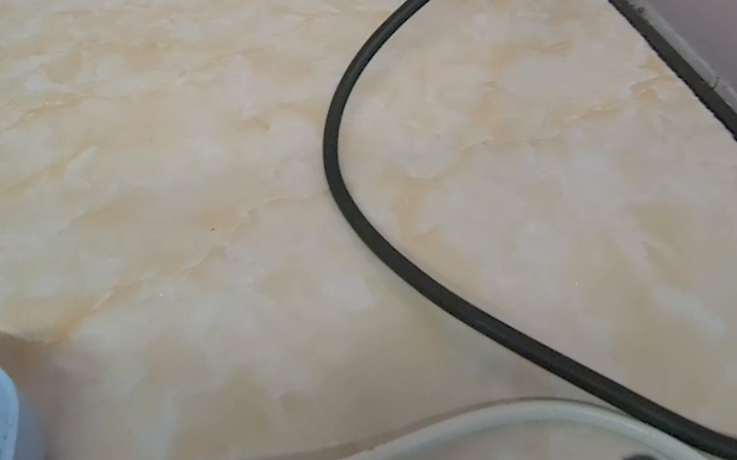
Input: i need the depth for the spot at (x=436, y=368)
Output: 234 mm
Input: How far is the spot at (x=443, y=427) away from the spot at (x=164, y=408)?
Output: 95 mm
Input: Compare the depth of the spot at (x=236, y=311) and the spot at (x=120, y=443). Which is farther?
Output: the spot at (x=236, y=311)
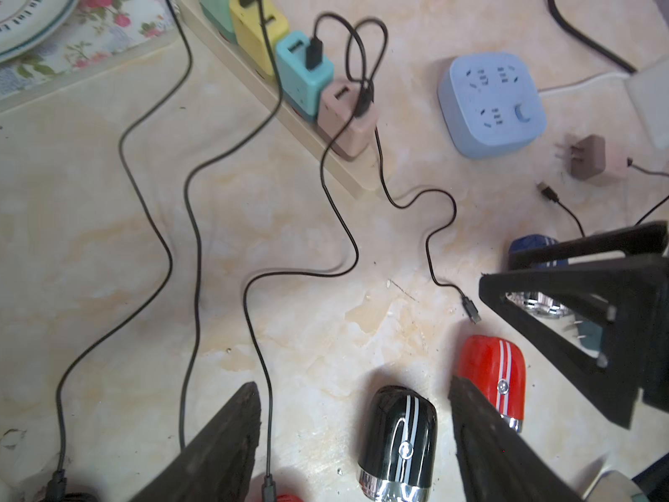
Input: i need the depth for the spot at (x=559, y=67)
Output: 332 mm
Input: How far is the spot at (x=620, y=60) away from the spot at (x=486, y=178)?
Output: 267 mm
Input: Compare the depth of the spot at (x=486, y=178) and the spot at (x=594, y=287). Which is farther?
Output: the spot at (x=486, y=178)
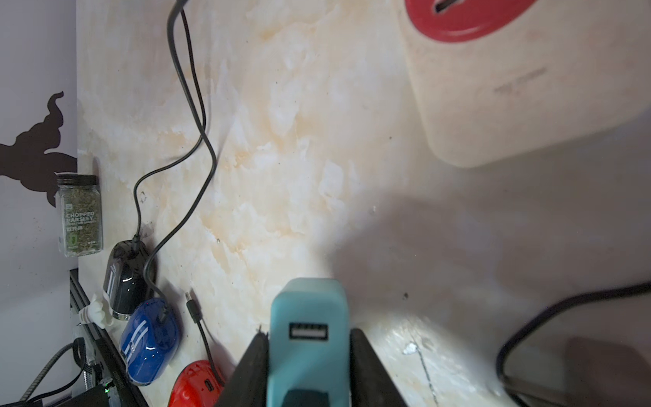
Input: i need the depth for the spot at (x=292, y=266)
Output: 153 mm
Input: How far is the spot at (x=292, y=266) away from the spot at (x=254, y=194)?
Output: 51 mm
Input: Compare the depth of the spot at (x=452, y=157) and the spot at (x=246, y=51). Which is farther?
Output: the spot at (x=246, y=51)
